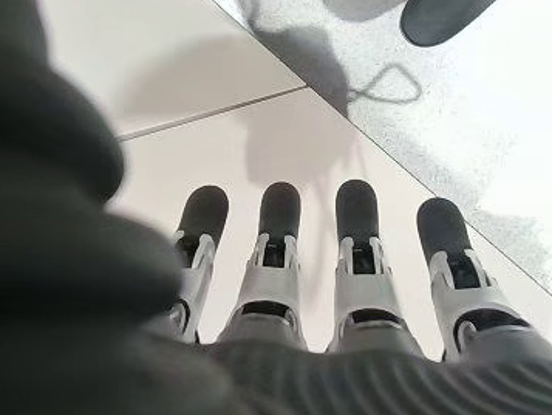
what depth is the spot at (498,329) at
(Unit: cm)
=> Approx. 8.3 cm.
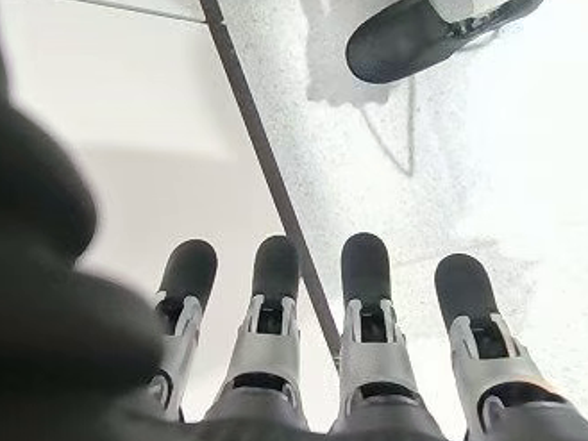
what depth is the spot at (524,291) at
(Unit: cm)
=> Approx. 57.2 cm.
